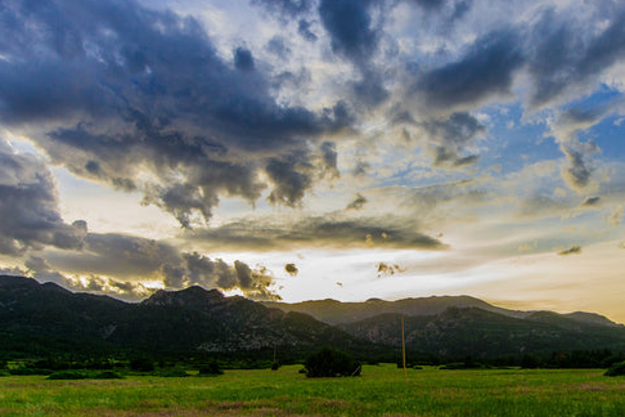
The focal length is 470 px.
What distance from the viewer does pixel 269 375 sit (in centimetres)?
6916

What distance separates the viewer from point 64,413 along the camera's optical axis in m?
18.0

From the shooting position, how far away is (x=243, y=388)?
32.1 m

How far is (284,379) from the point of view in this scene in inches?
2091

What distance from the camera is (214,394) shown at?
2697 cm

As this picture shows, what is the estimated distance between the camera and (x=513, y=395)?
64.1ft

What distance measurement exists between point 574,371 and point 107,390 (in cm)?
5420

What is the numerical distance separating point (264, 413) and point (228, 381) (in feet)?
114

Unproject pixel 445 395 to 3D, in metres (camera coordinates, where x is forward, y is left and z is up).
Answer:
(21.22, -6.67, -9.33)

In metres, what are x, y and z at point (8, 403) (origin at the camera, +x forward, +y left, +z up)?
(23.47, 12.82, -9.01)

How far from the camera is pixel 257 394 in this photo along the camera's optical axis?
2572cm

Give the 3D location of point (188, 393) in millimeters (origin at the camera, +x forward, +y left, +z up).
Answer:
(28845, 6647, -11240)

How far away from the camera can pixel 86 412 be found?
18474 millimetres

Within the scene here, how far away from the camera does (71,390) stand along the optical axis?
1352 inches
